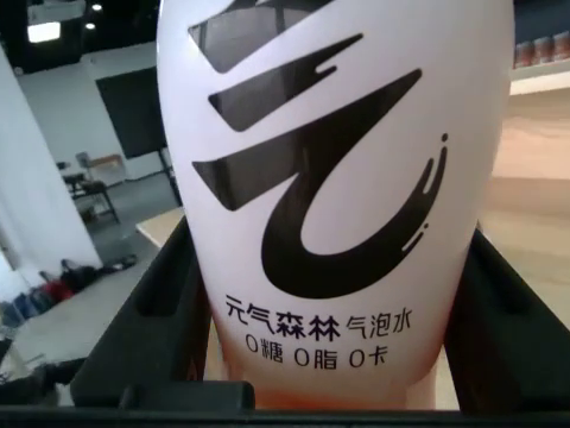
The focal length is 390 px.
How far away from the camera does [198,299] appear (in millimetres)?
88

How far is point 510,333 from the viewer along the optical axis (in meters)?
0.073

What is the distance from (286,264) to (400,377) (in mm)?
40

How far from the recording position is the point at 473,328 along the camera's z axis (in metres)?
0.081

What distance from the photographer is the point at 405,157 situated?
0.060m

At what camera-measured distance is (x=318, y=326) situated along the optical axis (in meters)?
0.074

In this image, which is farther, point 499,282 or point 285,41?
point 499,282

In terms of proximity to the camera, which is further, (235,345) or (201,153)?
(235,345)

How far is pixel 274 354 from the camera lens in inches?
3.15

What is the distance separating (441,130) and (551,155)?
642 millimetres

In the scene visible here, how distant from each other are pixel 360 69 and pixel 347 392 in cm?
6.5

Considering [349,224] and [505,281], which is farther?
[505,281]

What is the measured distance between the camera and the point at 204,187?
69 millimetres

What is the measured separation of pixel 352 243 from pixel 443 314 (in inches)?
1.34

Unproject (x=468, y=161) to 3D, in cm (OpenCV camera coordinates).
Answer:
(3.1, -0.9, 6.4)

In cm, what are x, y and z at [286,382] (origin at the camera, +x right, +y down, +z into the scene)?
(0.0, 3.6, 8.3)

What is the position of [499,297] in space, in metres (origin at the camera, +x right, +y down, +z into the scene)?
(0.047, 0.018, 0.083)

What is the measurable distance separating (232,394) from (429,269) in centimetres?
4.2

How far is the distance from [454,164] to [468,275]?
0.118 ft

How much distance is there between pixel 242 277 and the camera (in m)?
0.074

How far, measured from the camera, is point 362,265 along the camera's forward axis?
68 mm
